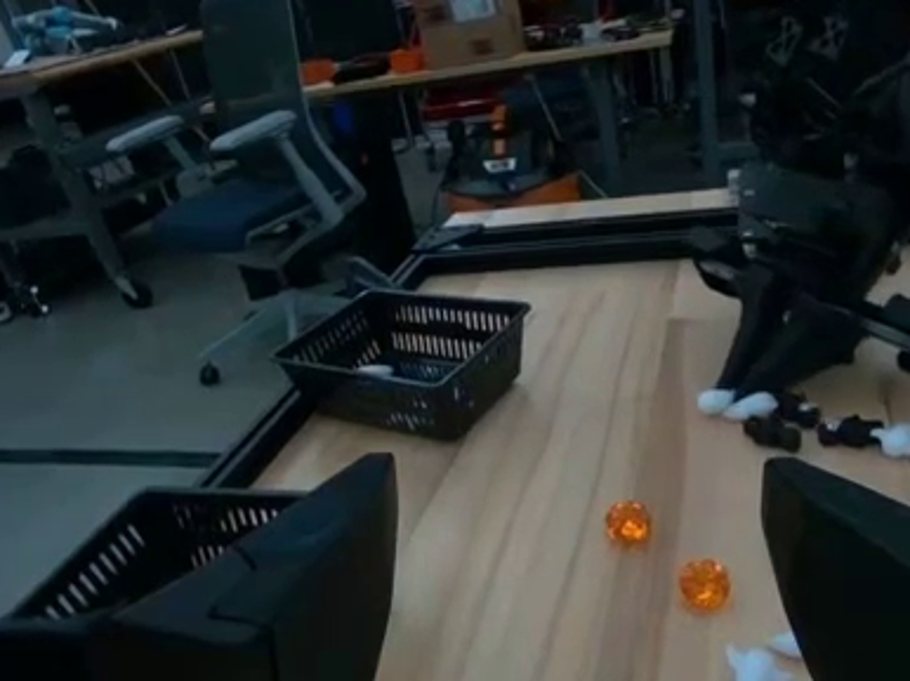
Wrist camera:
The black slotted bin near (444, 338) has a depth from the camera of 57.4 centimeters.
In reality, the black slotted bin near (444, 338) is 16.7 centimeters wide.
